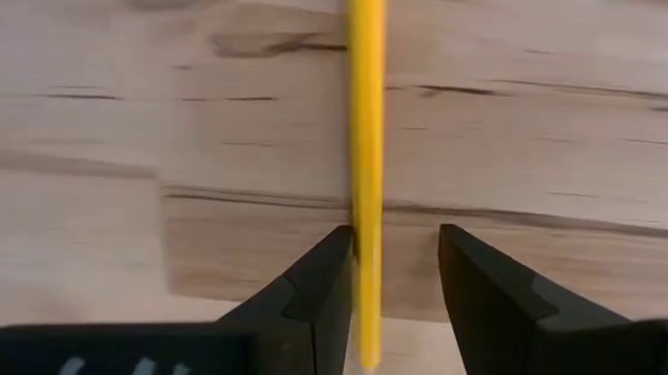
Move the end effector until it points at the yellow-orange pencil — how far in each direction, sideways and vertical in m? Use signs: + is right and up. [-0.009, 0.023]
